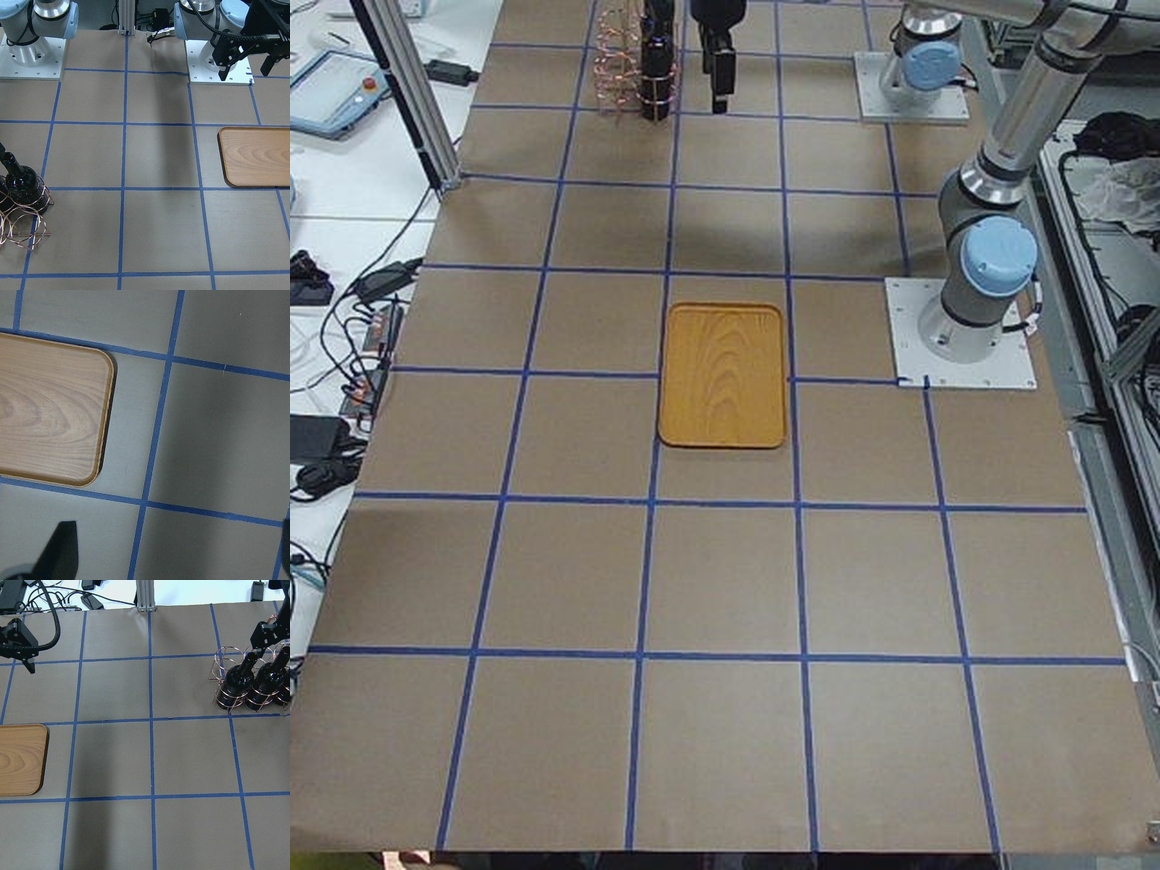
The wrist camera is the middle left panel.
- in-plane offset from the gripper's centerline to the tray located at (11, 406) (millimetres): left 233 and up 19
- TCP to the tray located at (11, 406) along tool axis (millimetres): 375
